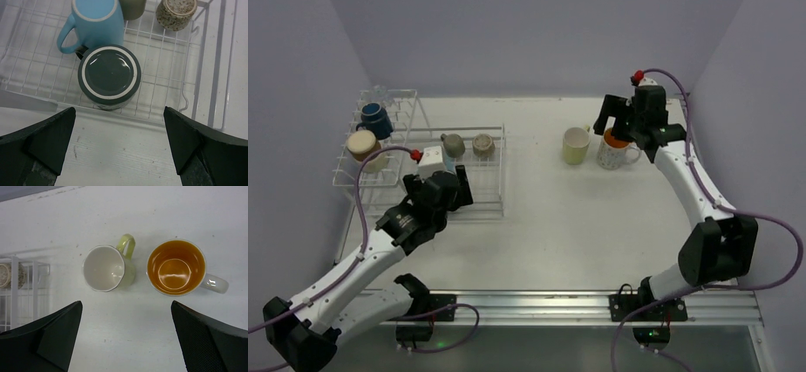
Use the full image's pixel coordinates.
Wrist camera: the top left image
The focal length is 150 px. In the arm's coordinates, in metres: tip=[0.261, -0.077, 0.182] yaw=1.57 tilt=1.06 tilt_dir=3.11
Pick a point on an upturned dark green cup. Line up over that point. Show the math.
Upturned dark green cup: pixel (109, 75)
Where the gripper would land: (116, 123)
Gap right in the image ≈ -0.011 m
Gap up in the image ≈ 0.058 m
Image right, in the arm's axes = (cos(yaw), sin(yaw)) = (cos(1.57), sin(1.57)) = (0.001, 1.000)
Image up, in the arm's axes = (-sin(yaw), cos(yaw)) = (-1.000, 0.001)
Move = gap right * image right + gap up * image up = -0.011 * (0.001, 1.000) + 0.058 * (-1.000, 0.001) = (-0.058, -0.011) m
Target = tip + move = (0.261, -0.077) + (-0.058, -0.011) = (0.203, -0.088) m
Length of the move = sqrt((-0.058)^2 + (-0.011)^2) = 0.059 m
Lined up already (within 0.02 m)? 0.059 >= 0.02, so no
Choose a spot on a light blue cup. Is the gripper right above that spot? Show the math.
Light blue cup: pixel (94, 21)
Where the gripper would land: (116, 123)
Gap right in the image ≈ -0.030 m
Gap up in the image ≈ 0.122 m
Image right, in the arm's axes = (cos(yaw), sin(yaw)) = (cos(1.57), sin(1.57)) = (0.001, 1.000)
Image up, in the arm's axes = (-sin(yaw), cos(yaw)) = (-1.000, 0.001)
Move = gap right * image right + gap up * image up = -0.030 * (0.001, 1.000) + 0.122 * (-1.000, 0.001) = (-0.122, -0.030) m
Target = tip + move = (0.261, -0.077) + (-0.122, -0.030) = (0.139, -0.107) m
Length of the move = sqrt((-0.122)^2 + (-0.030)^2) = 0.126 m
Lined up (within 0.02 m)? 0.126 >= 0.02, so no
